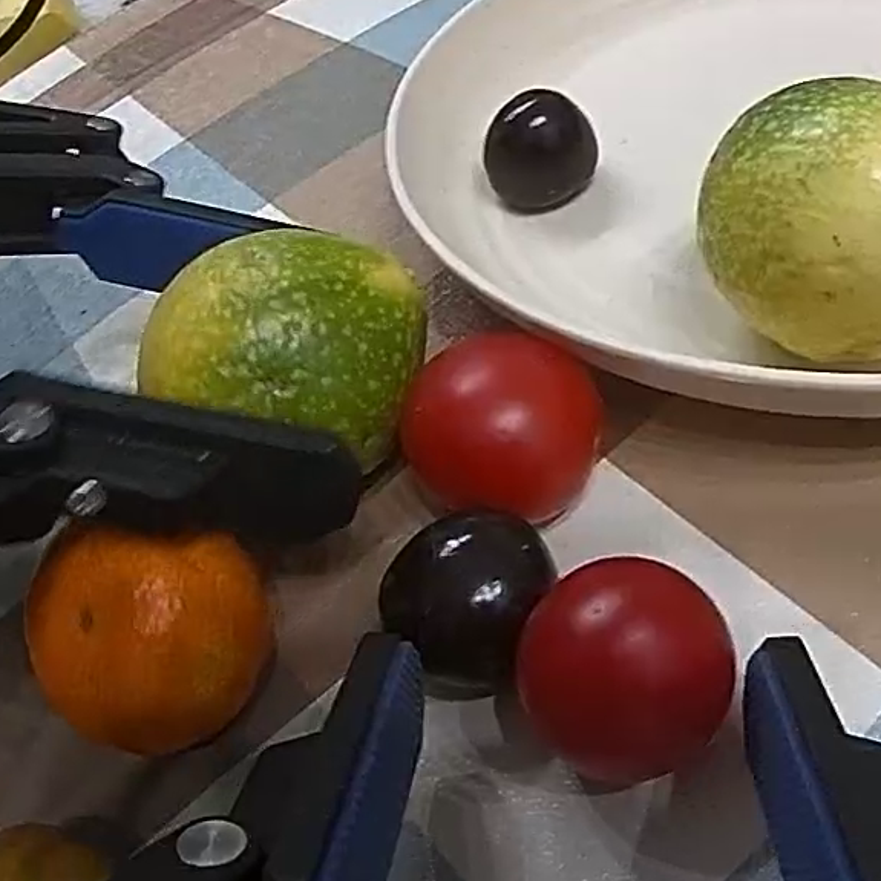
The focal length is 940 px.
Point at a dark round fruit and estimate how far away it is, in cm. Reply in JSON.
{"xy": [537, 147], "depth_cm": 19.3}
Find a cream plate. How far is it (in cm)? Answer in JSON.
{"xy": [673, 23], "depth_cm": 25.3}
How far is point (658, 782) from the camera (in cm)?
12.8
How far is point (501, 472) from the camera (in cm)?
14.1
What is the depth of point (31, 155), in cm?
15.9
